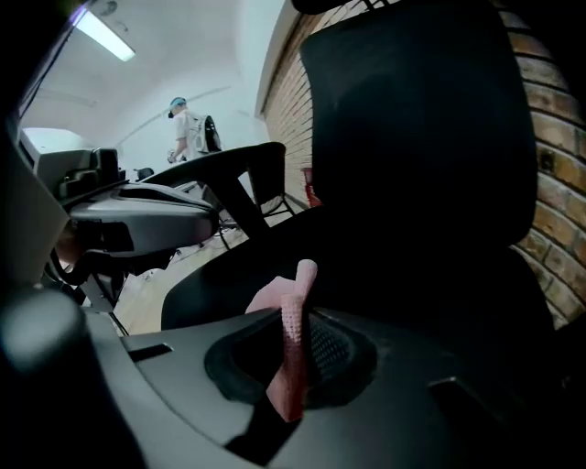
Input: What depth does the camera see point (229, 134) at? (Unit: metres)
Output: 1.91 m
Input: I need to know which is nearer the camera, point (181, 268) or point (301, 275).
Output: point (301, 275)
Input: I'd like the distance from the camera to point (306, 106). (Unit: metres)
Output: 0.75 m
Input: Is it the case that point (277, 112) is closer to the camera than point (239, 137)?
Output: yes
